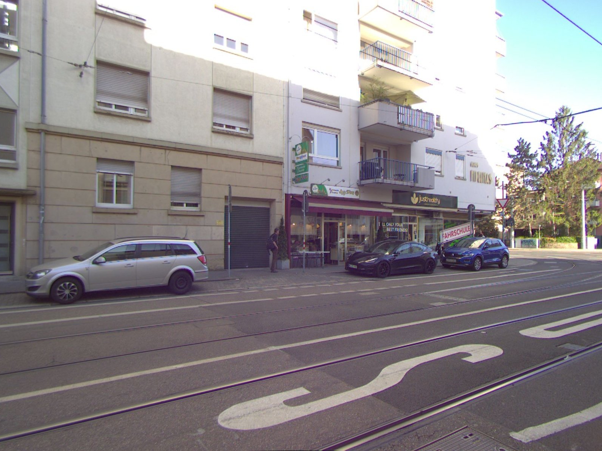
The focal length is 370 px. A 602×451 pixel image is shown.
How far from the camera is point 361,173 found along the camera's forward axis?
20.9m

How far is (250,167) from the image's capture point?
1577cm

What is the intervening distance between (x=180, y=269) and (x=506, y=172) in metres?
61.2

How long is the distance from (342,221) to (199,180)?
801cm

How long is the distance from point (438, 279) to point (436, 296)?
13.4ft

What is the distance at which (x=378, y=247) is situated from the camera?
1597 cm

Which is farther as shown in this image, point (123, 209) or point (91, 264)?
point (123, 209)

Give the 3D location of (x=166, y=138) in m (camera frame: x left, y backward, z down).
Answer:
(5.03, -13.79, -3.10)

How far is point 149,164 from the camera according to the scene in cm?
1350

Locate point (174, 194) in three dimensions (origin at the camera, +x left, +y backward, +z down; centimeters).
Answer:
(486, -1421, -113)

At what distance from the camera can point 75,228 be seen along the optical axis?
12198mm

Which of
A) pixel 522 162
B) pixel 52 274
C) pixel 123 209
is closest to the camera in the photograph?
pixel 52 274

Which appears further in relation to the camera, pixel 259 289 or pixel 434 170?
pixel 434 170

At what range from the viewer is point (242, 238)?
15960 mm

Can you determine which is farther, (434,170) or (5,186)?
(434,170)

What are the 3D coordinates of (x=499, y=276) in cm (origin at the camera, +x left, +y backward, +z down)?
(-694, -1297, 173)

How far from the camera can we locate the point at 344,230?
19.3m

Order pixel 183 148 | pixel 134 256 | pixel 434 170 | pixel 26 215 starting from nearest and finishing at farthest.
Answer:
pixel 134 256 < pixel 26 215 < pixel 183 148 < pixel 434 170

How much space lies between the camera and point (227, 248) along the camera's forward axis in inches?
527

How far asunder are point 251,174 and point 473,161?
54.6 feet

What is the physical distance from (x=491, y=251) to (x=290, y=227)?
10.2m

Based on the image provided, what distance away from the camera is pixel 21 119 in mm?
11431

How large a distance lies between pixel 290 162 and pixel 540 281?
10.6 meters
